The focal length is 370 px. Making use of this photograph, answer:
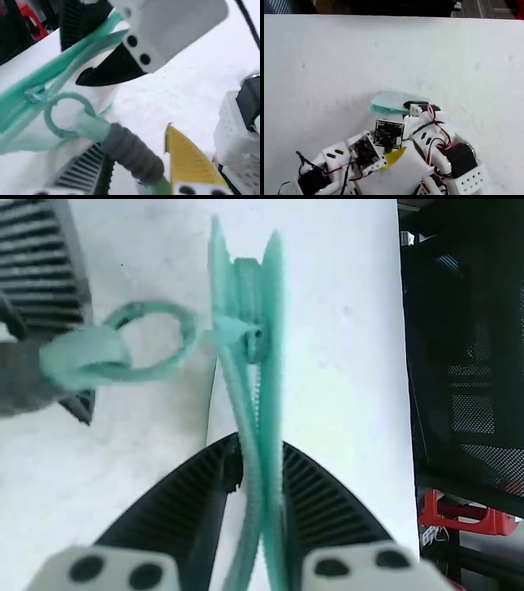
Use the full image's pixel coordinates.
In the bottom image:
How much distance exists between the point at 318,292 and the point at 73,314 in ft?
1.001

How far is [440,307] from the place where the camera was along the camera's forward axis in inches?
23.01

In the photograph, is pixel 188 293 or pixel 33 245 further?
pixel 188 293

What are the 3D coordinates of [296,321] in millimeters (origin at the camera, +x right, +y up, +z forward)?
(26, 71, 353)

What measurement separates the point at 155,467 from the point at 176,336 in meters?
0.095

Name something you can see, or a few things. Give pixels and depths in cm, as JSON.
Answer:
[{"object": "pouch", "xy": [270, 280], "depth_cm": 12.7}]

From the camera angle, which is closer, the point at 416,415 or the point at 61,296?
the point at 61,296

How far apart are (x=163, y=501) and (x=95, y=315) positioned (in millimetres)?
174

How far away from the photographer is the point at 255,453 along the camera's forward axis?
124 mm

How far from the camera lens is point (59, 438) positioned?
0.219m

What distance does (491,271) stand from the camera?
1.656 ft

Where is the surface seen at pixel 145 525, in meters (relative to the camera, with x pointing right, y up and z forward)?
(-0.031, -0.032, 0.091)

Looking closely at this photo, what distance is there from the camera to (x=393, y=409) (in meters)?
0.463

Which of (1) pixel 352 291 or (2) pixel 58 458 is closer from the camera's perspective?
(2) pixel 58 458

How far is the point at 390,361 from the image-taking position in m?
0.459

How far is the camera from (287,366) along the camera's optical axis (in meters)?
0.345

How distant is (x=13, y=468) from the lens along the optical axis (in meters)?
0.204

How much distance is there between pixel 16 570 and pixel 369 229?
1.481 feet
